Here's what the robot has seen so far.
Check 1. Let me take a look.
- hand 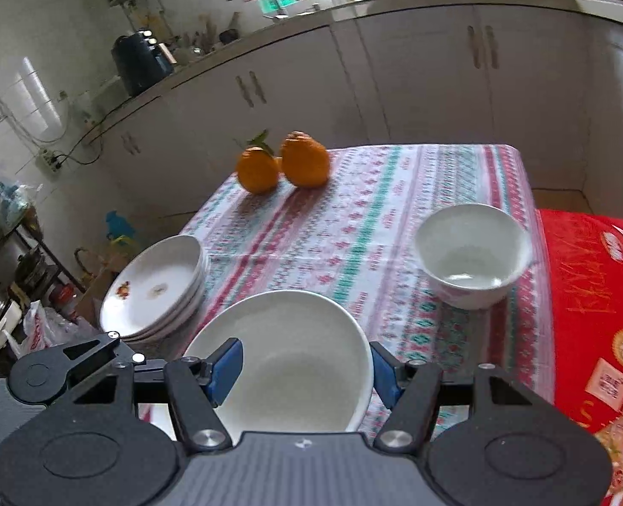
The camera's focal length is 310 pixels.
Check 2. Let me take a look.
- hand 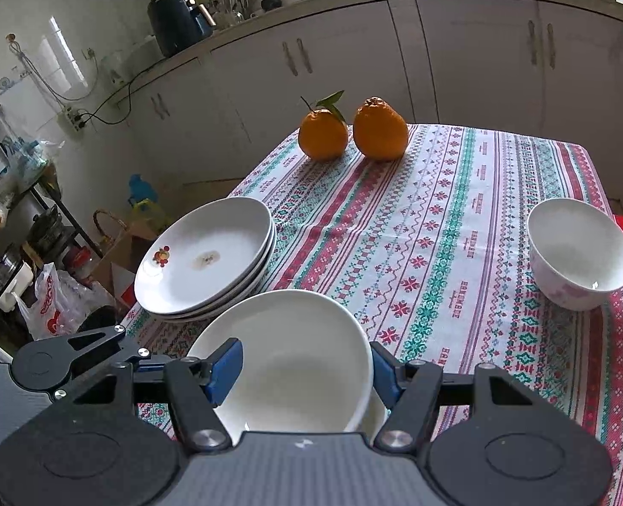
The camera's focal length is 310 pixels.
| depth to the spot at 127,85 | 52.5 in |
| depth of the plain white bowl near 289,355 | 6.5 in |
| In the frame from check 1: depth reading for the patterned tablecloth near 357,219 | 16.4 in |
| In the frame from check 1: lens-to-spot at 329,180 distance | 20.2 in |
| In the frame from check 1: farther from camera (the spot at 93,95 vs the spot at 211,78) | the spot at 93,95 |
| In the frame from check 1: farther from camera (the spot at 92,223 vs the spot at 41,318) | the spot at 92,223 |
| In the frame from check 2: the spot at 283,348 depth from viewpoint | 6.6 in |
